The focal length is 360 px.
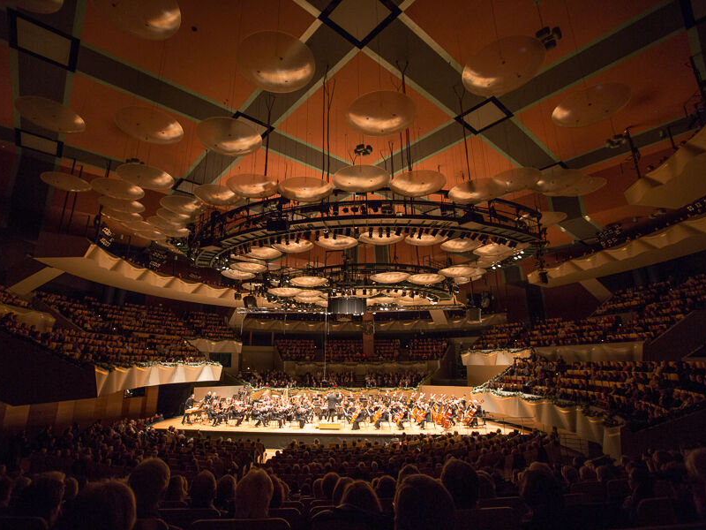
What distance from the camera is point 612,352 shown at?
1498 centimetres

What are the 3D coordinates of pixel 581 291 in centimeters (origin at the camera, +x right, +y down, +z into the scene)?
(1332, 158, 2176)

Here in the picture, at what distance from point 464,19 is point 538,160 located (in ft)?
19.4

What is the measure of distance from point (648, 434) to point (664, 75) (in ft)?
25.2

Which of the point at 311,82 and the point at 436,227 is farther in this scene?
the point at 436,227

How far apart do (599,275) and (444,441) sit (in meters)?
13.3

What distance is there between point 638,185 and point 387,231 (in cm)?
580

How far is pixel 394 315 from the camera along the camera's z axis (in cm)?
3191

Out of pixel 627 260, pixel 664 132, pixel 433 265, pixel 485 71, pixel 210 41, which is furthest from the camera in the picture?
pixel 433 265

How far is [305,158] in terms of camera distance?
10.6m

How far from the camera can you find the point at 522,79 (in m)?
5.16

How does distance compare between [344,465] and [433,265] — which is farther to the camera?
[433,265]

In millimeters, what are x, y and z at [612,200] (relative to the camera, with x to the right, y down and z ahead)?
(8999, -2227, 12998)

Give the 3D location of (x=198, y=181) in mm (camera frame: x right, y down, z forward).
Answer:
(-5215, -2796, 11841)

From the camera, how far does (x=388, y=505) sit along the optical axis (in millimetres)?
3616

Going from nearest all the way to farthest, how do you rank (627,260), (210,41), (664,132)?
(210,41) < (664,132) < (627,260)

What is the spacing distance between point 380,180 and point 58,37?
6.62 m

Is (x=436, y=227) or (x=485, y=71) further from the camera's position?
(x=436, y=227)

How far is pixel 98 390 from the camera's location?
10.9 meters

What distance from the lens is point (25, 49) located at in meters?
6.85

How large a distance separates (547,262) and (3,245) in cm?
2756

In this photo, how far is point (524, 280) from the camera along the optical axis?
78.0ft

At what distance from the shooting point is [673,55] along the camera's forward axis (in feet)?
23.5
